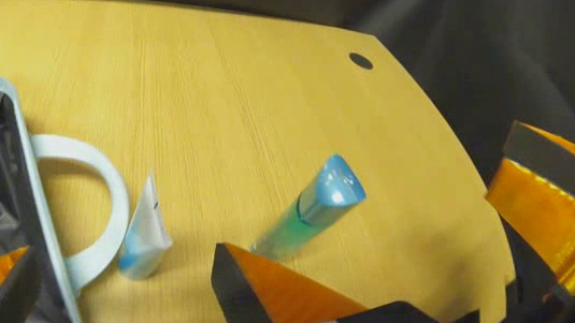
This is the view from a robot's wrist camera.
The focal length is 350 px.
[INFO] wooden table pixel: x=215, y=86
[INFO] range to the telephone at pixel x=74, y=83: no telephone in view
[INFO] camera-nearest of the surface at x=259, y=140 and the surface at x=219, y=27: the surface at x=259, y=140
